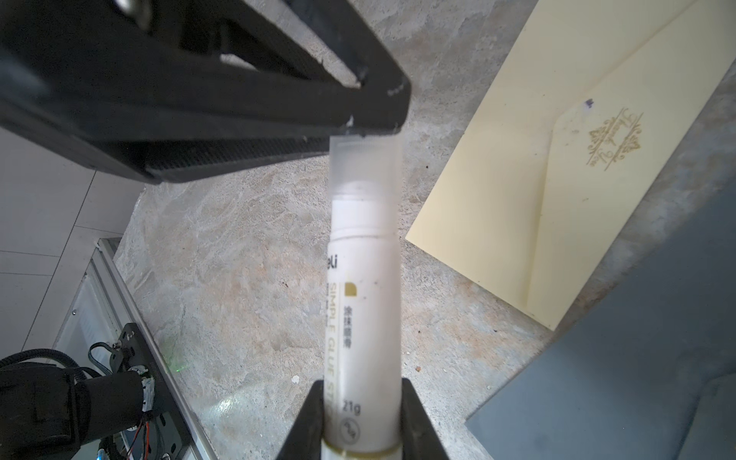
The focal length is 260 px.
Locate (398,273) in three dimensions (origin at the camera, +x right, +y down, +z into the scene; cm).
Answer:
(1.4, 0.8, 8.2)

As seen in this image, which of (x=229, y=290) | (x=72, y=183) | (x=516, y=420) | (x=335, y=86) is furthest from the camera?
(x=72, y=183)

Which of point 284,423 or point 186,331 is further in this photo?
point 186,331

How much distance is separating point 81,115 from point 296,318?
22.3cm

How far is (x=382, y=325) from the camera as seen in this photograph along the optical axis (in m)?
0.075

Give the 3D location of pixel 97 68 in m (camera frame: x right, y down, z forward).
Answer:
(-0.041, -0.027, 0.041)

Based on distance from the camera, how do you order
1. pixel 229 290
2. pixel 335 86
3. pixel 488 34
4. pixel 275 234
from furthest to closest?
pixel 229 290 → pixel 275 234 → pixel 488 34 → pixel 335 86

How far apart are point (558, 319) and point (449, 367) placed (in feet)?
0.240

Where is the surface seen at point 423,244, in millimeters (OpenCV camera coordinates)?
(54, -2, 201)

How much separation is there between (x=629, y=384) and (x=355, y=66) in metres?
0.199

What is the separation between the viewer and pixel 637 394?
0.136m

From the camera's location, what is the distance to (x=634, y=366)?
5.45 inches

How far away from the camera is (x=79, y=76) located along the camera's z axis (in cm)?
4.0

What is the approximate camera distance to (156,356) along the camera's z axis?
1.137ft

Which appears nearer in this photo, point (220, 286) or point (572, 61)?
point (572, 61)

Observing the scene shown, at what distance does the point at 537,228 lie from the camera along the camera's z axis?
0.167 m

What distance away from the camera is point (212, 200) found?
1.120 ft

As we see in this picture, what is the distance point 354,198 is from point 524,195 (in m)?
0.148

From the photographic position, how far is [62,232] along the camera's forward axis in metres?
0.440

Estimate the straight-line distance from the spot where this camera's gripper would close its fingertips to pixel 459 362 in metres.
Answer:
0.116

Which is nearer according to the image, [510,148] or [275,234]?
[510,148]

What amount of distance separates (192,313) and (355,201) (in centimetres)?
33.3

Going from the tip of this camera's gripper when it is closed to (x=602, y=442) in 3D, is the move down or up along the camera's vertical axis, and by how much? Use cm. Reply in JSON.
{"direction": "down", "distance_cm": 4.8}

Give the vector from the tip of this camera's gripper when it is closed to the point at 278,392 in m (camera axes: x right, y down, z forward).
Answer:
(-0.072, 0.079, 0.154)

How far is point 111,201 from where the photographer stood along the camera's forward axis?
1.522 ft

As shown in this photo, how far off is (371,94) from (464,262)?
146 mm

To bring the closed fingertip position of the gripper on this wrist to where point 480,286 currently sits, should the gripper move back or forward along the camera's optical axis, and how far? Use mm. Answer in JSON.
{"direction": "forward", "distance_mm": 86}
